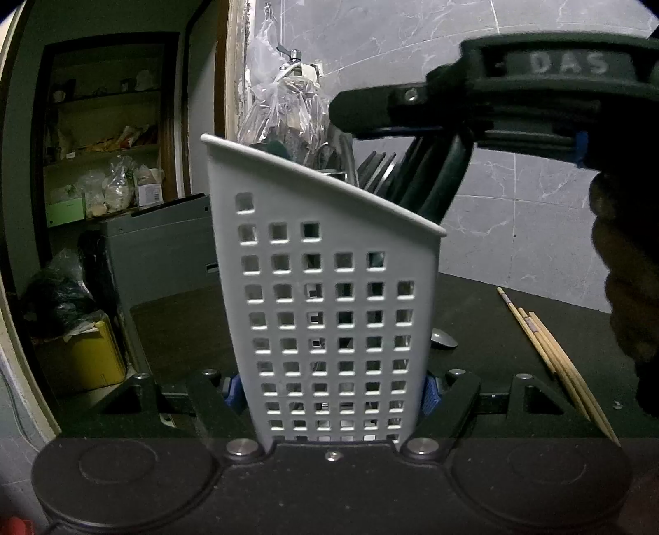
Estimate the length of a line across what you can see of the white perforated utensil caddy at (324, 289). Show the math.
True size ≈ 5.9 cm
Edges: (223, 292), (434, 286)
Apparent size = √((434 − 223)² + (292 − 286)²) = 211 px
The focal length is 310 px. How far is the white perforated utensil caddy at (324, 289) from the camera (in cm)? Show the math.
Depth = focal length × true size / apparent size = 310 × 5.9 / 211 = 8.7 cm
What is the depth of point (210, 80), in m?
1.154
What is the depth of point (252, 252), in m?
0.078
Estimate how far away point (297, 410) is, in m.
0.096
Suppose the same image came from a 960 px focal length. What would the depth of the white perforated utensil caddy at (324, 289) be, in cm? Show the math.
Depth = focal length × true size / apparent size = 960 × 5.9 / 211 = 26.8 cm
